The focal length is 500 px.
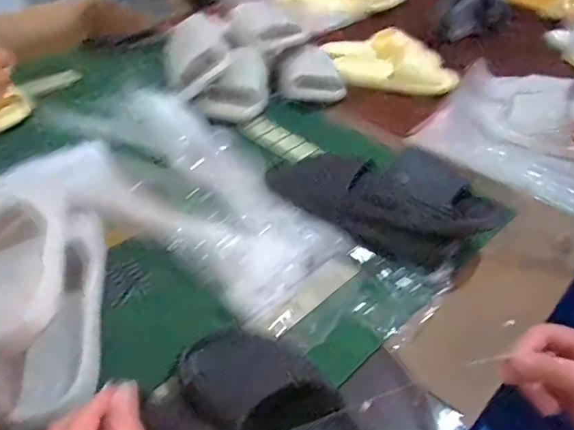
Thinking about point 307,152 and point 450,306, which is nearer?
point 450,306

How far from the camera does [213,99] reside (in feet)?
2.771

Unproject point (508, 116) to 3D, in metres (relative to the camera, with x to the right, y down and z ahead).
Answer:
(0.396, -0.176, 0.874)

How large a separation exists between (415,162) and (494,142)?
1.035 feet

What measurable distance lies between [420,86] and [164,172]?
547 millimetres

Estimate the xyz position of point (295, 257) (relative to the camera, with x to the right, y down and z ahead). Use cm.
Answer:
(1.1, 4.9, 57.8)

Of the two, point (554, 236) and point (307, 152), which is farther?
point (307, 152)

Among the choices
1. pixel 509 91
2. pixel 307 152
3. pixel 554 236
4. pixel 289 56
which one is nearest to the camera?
pixel 554 236

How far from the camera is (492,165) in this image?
73.4cm

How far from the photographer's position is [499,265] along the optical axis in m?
0.632

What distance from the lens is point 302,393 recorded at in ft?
1.485

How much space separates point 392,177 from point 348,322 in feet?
0.635

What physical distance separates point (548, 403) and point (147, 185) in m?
0.538

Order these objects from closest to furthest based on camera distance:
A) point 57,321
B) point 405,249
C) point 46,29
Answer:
point 57,321
point 405,249
point 46,29

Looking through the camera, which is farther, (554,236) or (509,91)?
(509,91)

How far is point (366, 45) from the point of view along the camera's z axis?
1086 millimetres

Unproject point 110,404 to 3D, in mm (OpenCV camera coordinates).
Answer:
(-129, 140, 380)

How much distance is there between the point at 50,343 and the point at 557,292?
584 millimetres

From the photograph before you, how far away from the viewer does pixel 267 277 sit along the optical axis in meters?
0.561

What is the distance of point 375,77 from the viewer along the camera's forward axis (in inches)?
41.20

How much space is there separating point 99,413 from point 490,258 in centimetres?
48.7

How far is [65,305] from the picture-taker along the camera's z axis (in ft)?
1.716

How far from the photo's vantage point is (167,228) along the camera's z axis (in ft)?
2.098
